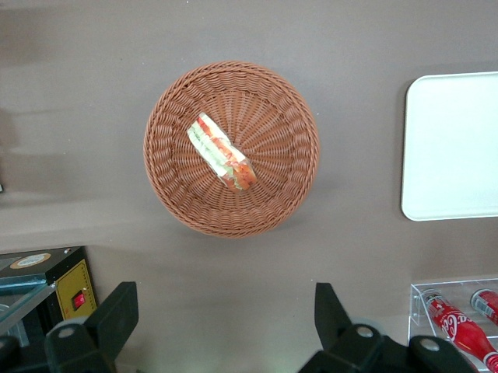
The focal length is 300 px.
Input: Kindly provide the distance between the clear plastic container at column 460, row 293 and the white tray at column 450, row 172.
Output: Roughly 10.1 inches.
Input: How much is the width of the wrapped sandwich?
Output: Roughly 2.0 inches.
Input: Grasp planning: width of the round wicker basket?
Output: Roughly 11.5 inches.
